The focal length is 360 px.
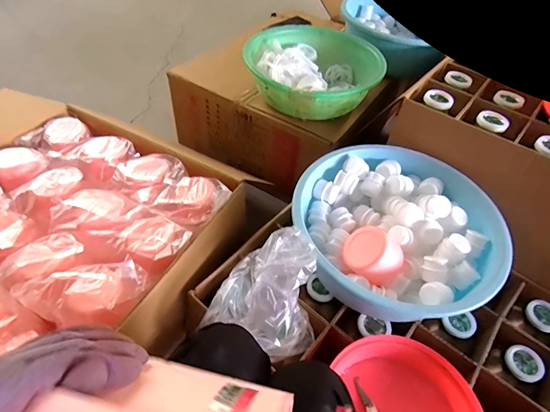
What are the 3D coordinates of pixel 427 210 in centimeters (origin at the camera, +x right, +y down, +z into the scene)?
(27.9, 0.8, 65.4)

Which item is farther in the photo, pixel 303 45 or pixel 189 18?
pixel 189 18

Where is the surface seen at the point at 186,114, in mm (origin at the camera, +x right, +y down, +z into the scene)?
(-253, -262, 1029)

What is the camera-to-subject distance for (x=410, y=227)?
0.65 metres

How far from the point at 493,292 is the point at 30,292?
2.326ft

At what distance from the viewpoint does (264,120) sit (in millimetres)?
922

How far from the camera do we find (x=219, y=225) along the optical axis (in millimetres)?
700

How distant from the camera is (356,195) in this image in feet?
2.44

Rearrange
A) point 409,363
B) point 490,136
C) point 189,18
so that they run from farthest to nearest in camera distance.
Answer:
point 189,18 → point 490,136 → point 409,363

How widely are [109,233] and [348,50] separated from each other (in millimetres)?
818

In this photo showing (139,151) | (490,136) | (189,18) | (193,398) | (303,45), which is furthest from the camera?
(189,18)

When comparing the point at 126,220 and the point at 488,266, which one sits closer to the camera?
the point at 488,266

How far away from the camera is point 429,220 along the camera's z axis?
0.65 m

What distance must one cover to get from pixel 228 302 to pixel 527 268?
60.2 cm

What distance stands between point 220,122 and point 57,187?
462 mm

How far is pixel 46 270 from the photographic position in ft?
1.91

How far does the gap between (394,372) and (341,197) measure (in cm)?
32.3

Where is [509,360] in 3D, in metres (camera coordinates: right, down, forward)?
(0.403, 0.266, 0.618)

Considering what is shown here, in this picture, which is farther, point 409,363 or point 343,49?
point 343,49

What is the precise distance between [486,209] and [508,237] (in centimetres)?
7.5

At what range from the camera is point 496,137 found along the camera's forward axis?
2.325 feet

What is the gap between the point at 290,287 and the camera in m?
0.53

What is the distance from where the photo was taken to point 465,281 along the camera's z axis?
1.988 ft
